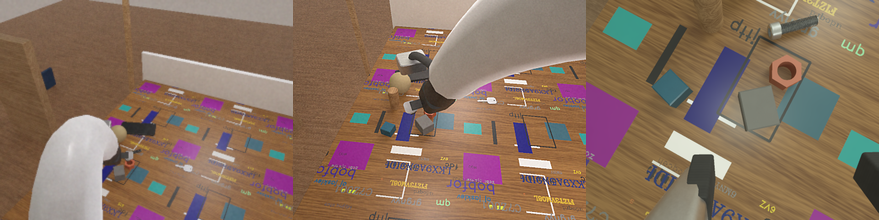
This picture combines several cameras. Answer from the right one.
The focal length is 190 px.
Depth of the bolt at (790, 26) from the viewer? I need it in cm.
Looks like 21.5 cm.
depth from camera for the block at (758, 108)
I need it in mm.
It's 190 mm away.
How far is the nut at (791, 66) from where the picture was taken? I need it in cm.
Somewhere near 21.5 cm.
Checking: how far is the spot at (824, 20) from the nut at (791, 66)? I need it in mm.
77 mm
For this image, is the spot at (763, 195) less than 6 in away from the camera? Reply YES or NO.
NO.
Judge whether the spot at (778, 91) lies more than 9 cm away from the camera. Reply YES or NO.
YES.
